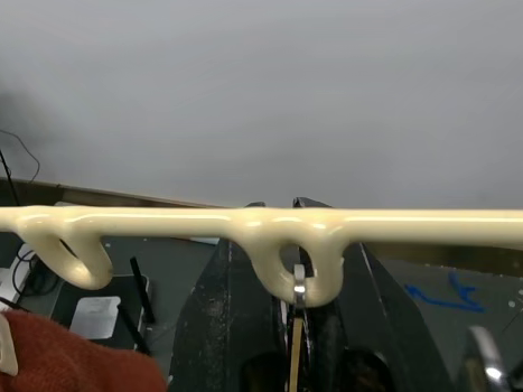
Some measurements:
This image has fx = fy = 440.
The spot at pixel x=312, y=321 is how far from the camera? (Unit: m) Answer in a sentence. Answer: Seen from the camera, the spot at pixel x=312, y=321 lies at a depth of 0.071 m.
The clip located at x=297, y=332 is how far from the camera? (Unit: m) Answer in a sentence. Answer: Seen from the camera, the clip located at x=297, y=332 lies at a depth of 0.073 m.
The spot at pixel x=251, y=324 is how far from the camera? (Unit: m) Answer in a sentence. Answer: Seen from the camera, the spot at pixel x=251, y=324 lies at a depth of 0.065 m.
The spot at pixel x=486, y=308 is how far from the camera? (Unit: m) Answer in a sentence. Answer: Seen from the camera, the spot at pixel x=486, y=308 lies at a depth of 0.947 m.
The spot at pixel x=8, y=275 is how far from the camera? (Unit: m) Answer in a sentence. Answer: Seen from the camera, the spot at pixel x=8, y=275 lies at a depth of 1.063 m.
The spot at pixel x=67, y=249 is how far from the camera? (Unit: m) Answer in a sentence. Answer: Seen from the camera, the spot at pixel x=67, y=249 lies at a depth of 0.073 m.
